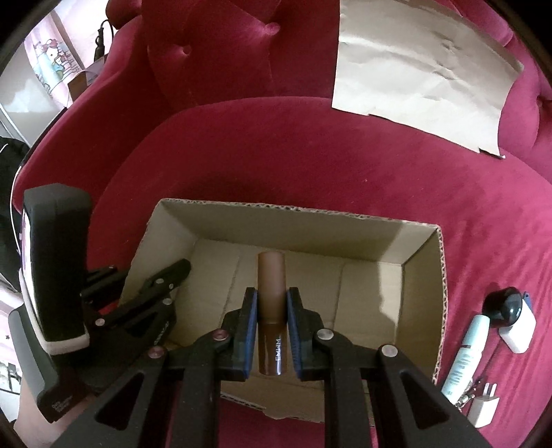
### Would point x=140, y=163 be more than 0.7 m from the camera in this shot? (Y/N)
N.

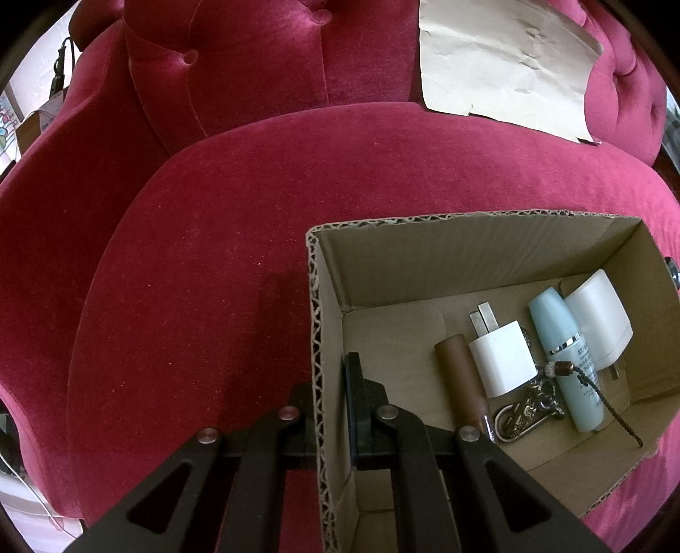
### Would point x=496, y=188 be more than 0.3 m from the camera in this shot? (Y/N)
N.

